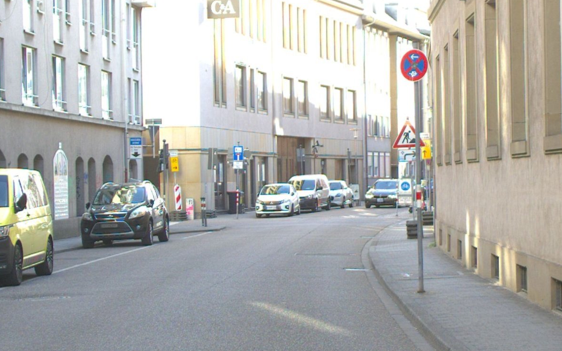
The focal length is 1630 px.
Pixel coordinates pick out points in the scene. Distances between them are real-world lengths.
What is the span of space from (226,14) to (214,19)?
135cm

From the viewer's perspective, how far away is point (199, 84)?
70999 mm

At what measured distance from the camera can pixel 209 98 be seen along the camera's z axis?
7093 centimetres

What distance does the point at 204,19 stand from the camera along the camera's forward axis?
71.0 metres

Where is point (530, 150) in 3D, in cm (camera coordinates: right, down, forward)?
(303, -30, 1980)

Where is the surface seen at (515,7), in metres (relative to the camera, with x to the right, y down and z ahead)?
(3.08, -2.20, 21.54)

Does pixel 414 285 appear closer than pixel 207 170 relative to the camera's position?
Yes

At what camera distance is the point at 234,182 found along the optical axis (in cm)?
7436

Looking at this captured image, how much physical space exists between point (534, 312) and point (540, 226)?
6.90 feet

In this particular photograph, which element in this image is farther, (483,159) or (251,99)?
(251,99)

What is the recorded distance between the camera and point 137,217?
41838mm

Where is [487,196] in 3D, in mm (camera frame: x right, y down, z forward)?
(3237, 332, 25555)

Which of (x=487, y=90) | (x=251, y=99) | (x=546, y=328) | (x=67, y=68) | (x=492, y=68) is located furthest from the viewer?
(x=251, y=99)

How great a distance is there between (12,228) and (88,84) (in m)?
23.4

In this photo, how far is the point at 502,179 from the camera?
23416mm

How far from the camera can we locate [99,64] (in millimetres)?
50445

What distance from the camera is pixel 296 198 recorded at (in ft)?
237

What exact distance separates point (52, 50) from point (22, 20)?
3.11 meters

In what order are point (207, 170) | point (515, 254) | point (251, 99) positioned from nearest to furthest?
1. point (515, 254)
2. point (207, 170)
3. point (251, 99)

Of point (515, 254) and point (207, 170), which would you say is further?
point (207, 170)

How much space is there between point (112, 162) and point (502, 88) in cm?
2957

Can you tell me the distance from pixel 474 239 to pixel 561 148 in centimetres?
1125

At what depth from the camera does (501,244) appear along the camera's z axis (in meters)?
23.4
